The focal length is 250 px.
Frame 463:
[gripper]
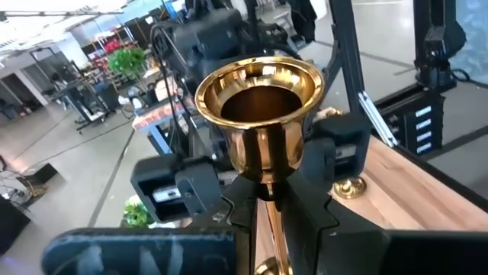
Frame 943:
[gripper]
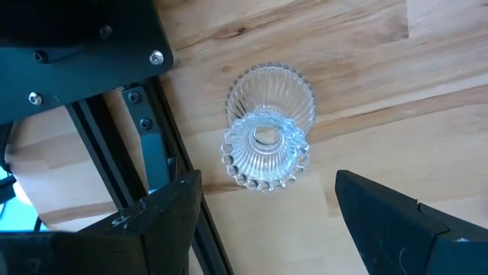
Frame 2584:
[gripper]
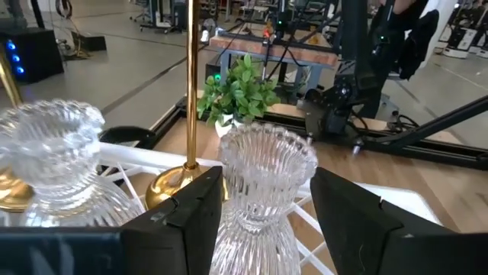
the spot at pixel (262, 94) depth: 48 cm
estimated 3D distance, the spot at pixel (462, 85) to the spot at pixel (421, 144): 507 cm
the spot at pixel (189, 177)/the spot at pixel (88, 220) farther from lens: the spot at pixel (189, 177)
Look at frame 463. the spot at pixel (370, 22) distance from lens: 419 cm
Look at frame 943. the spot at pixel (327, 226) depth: 24 cm
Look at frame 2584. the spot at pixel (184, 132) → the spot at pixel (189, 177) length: 38 cm
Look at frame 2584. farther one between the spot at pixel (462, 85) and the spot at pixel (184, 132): the spot at pixel (462, 85)
